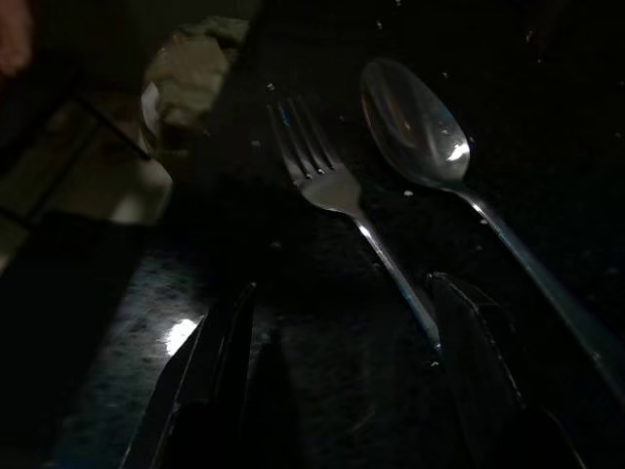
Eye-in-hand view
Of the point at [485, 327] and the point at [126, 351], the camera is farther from the point at [126, 351].
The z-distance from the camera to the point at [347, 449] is 97 millimeters.
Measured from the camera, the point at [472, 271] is 134 millimeters away.
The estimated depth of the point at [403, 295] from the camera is 123 millimeters.
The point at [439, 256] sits 134 millimeters from the camera.
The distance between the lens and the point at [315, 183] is 165 millimeters.
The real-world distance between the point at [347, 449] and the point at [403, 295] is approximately 47 millimeters.
